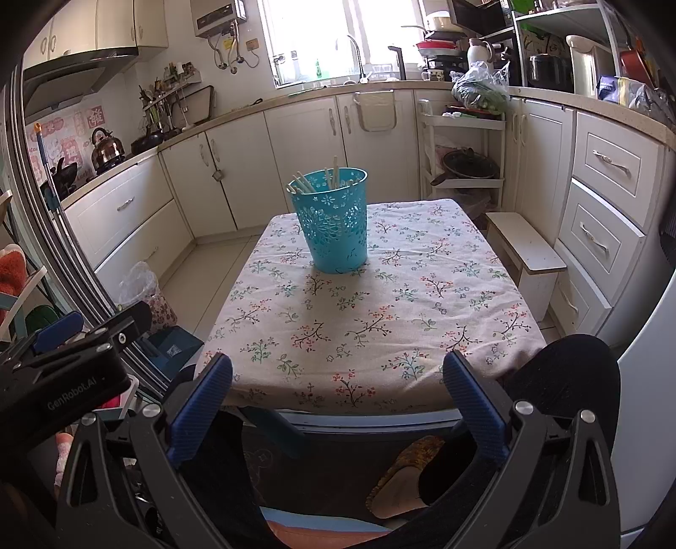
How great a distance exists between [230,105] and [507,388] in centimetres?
212.8

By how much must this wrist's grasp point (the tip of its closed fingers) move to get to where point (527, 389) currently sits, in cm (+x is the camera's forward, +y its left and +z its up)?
(7.8, -20.1, -7.7)

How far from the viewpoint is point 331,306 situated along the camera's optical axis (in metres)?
0.40

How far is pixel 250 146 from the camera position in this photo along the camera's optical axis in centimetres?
120.3

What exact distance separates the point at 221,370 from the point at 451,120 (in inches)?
43.15

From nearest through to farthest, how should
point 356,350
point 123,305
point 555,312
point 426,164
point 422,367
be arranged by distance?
point 422,367 → point 356,350 → point 555,312 → point 123,305 → point 426,164

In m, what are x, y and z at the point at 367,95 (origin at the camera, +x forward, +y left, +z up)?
(0.893, -0.123, 0.799)

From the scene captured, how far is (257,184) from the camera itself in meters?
1.35

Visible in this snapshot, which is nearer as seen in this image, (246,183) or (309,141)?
(309,141)

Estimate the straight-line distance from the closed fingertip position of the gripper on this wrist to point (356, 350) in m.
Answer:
0.21

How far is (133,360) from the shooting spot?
59.0cm

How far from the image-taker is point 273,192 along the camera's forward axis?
4.540ft

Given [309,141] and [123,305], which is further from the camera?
[309,141]

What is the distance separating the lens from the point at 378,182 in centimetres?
130.1

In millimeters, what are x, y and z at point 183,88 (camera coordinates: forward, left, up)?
(1285, 1173, 1479)

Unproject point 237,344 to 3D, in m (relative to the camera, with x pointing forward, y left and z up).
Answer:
(0.363, 0.151, -0.092)

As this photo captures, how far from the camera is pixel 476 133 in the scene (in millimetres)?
1013

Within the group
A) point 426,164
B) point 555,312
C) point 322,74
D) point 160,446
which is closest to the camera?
point 160,446

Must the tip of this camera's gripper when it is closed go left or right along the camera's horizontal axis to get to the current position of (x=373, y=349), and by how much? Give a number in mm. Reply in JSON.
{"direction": "right", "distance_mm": 44}

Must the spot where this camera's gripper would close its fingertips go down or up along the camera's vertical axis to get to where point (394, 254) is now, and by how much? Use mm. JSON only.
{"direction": "up", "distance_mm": 92}

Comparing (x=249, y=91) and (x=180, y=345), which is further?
(x=249, y=91)

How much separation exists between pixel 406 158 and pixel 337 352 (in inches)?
46.45

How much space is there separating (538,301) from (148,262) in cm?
185.3

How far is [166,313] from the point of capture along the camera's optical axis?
101.4 centimetres

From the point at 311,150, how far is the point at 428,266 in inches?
41.41

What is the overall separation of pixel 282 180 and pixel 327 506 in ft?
4.74

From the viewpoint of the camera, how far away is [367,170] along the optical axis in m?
1.26
